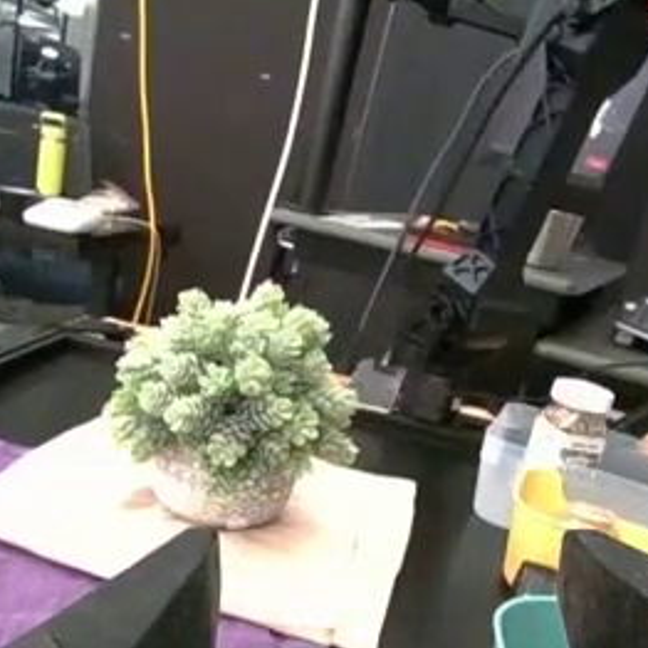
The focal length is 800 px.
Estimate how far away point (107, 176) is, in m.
2.78
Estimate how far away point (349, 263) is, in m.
1.18
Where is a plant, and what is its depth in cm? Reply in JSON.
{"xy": [231, 404], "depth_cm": 44.0}
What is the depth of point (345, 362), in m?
1.17
